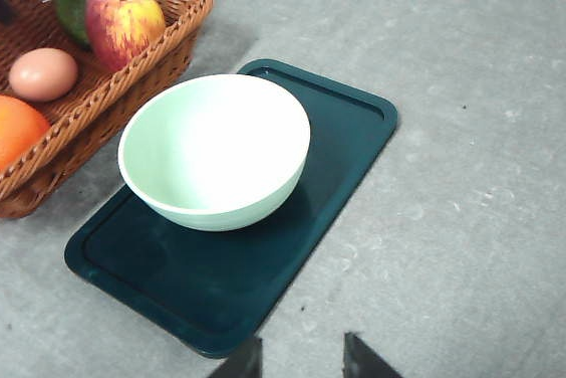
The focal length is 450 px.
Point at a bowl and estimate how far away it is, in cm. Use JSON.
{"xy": [214, 150], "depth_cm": 37.3}
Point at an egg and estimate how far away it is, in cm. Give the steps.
Position in the image: (44, 74)
Endpoints: (43, 48), (43, 101)
Size in the image = 101 - 48 = 53 px
True size ≈ 4.5 cm
Depth = focal length * true size / size in the image = 450 * 4.5 / 53 = 38.2 cm
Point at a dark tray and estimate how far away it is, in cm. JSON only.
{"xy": [207, 287], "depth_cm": 32.2}
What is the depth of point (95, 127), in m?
0.38
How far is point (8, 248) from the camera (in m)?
0.35
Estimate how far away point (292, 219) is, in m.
0.35
